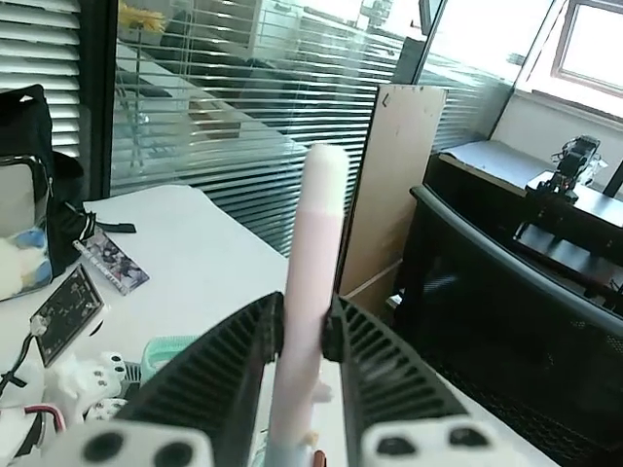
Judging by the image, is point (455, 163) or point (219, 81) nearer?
point (219, 81)

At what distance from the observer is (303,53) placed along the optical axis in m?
0.946

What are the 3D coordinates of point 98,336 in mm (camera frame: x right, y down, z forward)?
(-264, 121, 521)

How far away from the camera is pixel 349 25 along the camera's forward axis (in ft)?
3.275

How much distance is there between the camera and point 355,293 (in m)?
1.438

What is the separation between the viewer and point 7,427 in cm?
38.2

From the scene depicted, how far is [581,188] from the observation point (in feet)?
4.371

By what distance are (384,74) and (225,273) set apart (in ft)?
2.510

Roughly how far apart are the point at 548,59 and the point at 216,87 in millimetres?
1558

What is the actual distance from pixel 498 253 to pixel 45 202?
556 mm

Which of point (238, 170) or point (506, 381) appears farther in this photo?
point (238, 170)

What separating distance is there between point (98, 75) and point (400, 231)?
42.09 inches

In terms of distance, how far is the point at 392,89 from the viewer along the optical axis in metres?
1.152

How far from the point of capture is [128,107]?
745 mm

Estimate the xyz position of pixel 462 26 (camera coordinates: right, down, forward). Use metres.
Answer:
(0.416, -0.612, 1.302)

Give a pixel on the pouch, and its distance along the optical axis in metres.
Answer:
(307, 292), 0.124 metres

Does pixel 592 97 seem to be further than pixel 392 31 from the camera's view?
Yes

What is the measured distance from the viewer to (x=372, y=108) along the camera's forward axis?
120.7 centimetres
